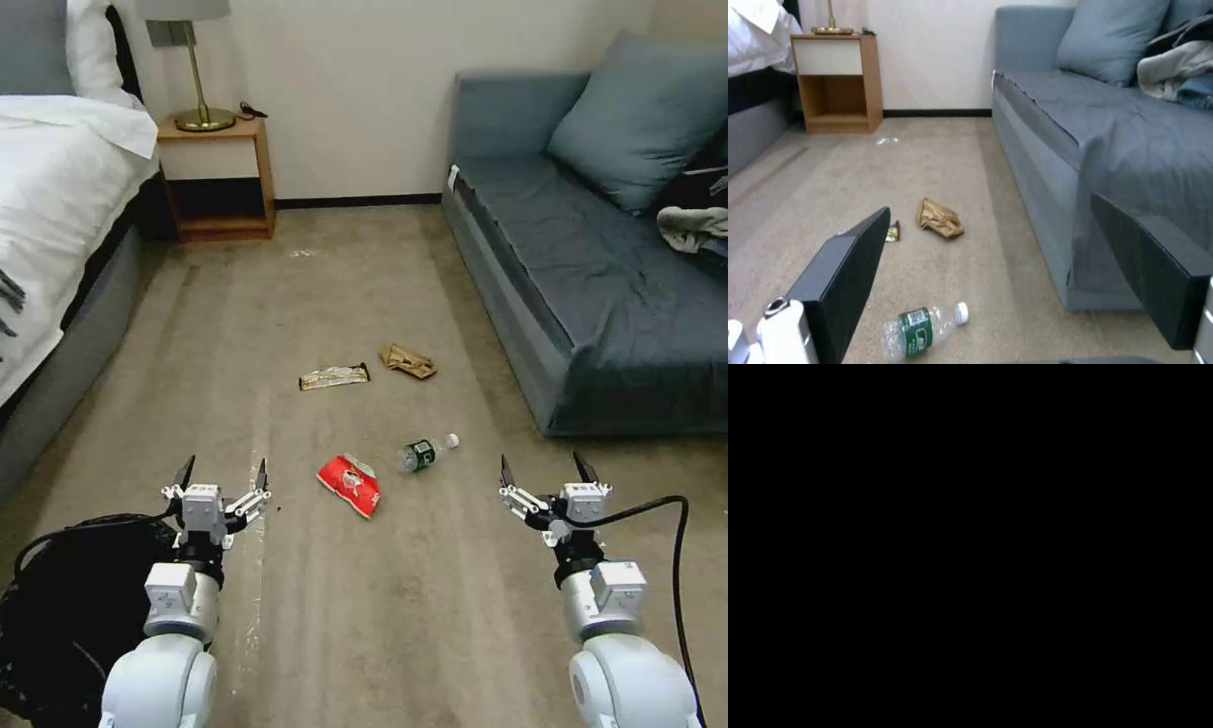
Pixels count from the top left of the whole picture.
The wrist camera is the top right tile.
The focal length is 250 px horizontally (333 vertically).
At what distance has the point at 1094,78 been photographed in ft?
3.875

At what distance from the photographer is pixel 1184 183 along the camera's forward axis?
427 mm

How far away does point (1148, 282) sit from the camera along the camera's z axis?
0.092m

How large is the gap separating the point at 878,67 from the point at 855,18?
0.268 metres

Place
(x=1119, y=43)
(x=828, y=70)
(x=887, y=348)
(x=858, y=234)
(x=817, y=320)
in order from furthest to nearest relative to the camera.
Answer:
(x=828, y=70), (x=1119, y=43), (x=887, y=348), (x=858, y=234), (x=817, y=320)

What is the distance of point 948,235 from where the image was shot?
76.5 centimetres

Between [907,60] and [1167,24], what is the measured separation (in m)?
1.465

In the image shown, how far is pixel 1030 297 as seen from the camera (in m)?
0.614

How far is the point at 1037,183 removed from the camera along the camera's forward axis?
0.688m

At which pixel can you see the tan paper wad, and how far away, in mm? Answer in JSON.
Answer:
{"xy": [938, 219], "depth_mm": 794}

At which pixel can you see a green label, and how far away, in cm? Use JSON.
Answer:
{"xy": [923, 327], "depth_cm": 47.7}

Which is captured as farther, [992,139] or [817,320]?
[992,139]

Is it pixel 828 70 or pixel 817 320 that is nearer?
pixel 817 320

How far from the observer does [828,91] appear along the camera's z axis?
172.2 centimetres

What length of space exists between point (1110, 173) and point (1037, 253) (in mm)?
363

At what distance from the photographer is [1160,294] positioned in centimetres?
8.5

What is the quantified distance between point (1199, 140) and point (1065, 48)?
3.603ft

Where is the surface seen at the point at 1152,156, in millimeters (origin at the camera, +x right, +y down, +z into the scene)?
(315, -33, 432)

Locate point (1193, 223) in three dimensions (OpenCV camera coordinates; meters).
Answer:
(0.392, 0.055, 0.440)
